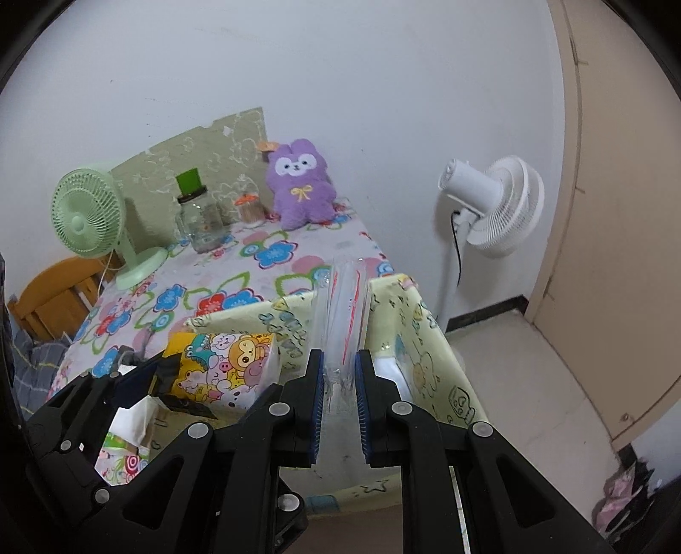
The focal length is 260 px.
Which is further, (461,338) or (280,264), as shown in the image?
(461,338)

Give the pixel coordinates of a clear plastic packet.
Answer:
[343,315]

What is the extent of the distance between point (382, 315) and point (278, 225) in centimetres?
43.2

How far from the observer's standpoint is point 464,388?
4.89 inches

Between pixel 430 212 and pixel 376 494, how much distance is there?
0.786 metres

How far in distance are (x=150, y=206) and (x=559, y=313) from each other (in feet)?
5.222

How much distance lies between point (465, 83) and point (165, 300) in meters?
0.923

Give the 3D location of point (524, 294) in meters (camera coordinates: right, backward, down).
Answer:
(0.942, -1.087, 0.009)

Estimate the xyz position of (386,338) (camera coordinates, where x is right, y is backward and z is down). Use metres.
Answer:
(0.044, -0.238, 0.042)

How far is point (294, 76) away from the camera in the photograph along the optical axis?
1.502ft

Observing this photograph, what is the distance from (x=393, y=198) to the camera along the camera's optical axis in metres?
0.704

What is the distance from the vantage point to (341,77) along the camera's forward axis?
0.478 metres

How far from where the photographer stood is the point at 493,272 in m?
0.968

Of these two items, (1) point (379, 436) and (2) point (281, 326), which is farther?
(2) point (281, 326)

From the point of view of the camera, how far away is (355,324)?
145mm

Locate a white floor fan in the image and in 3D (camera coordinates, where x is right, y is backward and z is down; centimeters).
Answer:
(496, 205), at (38.8, -53.4, -21.4)

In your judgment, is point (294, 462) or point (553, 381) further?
point (553, 381)

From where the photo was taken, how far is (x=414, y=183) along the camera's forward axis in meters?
0.685

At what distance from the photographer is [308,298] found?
0.205m
